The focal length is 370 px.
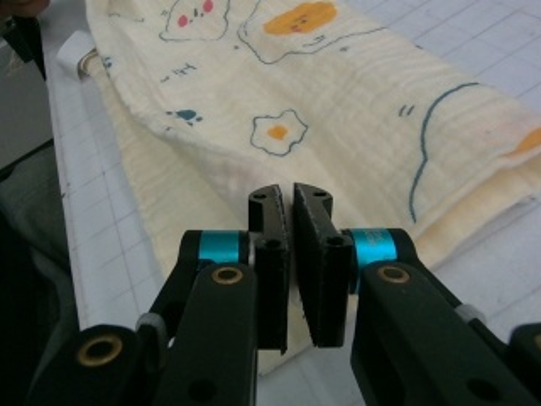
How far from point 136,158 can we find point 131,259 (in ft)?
0.20

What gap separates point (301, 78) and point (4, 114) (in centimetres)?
197.2

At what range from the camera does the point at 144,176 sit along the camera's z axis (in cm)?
18.5

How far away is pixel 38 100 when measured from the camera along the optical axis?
1616 millimetres

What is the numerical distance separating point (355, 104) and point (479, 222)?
0.226ft

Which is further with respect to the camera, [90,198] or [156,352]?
[90,198]

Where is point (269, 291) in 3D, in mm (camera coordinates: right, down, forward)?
(0, 19, 80)

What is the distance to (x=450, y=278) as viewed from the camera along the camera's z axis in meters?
0.12

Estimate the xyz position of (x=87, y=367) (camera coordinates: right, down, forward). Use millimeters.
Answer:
(-26, 23, 49)

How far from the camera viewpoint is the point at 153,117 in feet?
0.62

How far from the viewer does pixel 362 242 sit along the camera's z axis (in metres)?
0.08

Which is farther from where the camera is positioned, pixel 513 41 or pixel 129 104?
pixel 129 104

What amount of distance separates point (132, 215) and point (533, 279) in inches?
6.29

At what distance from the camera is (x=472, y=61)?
6.63 inches

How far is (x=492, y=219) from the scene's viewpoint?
12.7cm

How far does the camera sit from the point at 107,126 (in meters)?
0.22

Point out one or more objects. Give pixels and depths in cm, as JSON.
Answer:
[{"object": "cloth", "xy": [330, 93], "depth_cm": 17.1}]
